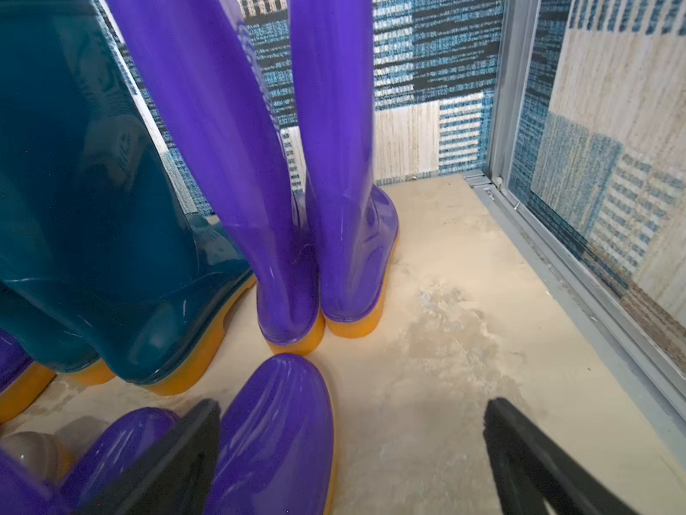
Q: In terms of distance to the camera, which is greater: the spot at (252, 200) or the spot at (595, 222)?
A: The spot at (595, 222).
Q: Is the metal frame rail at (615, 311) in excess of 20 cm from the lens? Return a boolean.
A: True
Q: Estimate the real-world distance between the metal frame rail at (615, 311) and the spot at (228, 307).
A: 40.9 cm.
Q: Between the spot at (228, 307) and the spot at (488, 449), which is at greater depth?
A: The spot at (228, 307).
